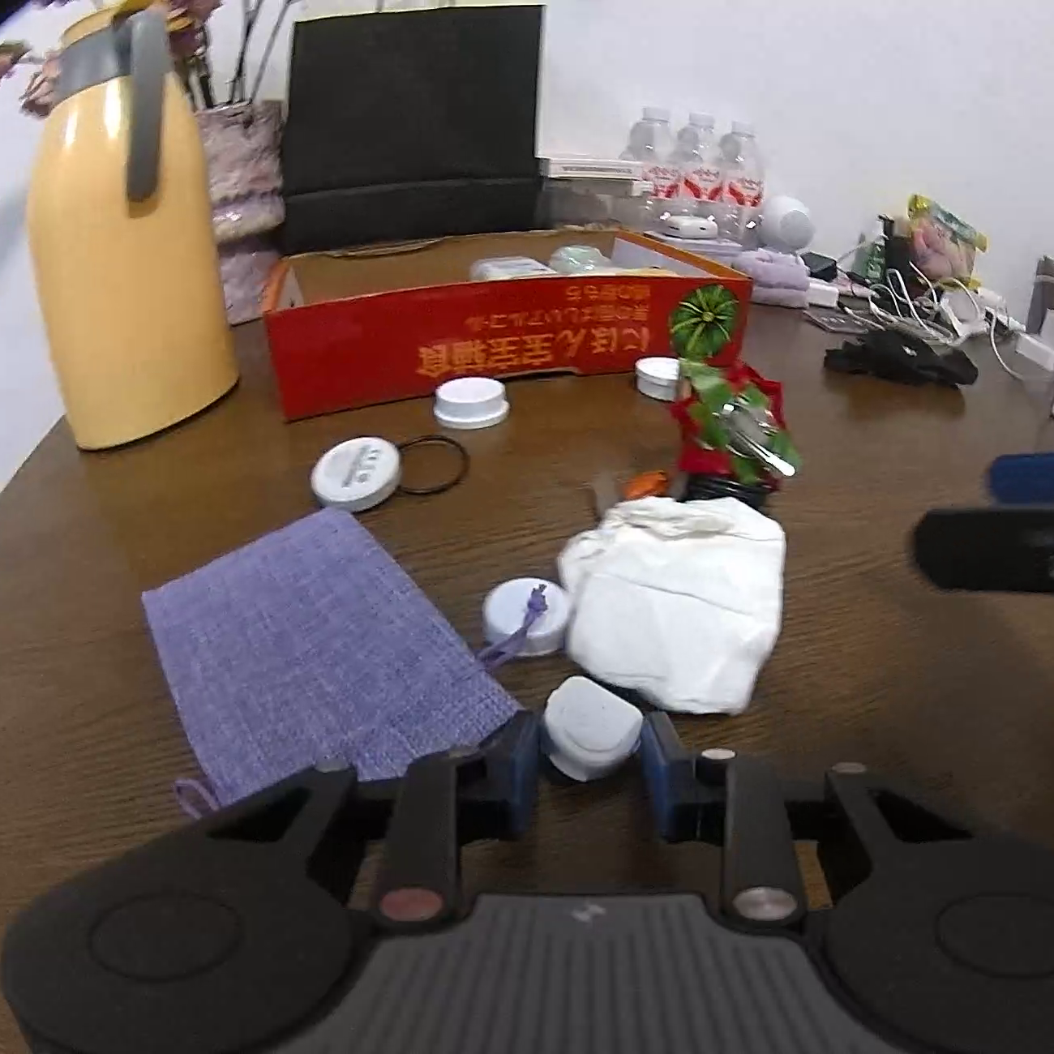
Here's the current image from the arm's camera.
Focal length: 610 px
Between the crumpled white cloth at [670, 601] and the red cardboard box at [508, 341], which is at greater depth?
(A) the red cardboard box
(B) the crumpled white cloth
A
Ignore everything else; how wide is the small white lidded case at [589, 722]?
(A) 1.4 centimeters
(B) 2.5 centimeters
B
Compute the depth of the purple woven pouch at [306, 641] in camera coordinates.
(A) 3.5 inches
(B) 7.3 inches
B
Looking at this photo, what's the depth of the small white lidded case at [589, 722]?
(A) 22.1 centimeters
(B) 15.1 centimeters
B
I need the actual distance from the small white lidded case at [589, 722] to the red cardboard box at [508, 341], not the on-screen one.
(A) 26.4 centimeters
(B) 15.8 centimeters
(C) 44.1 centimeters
A
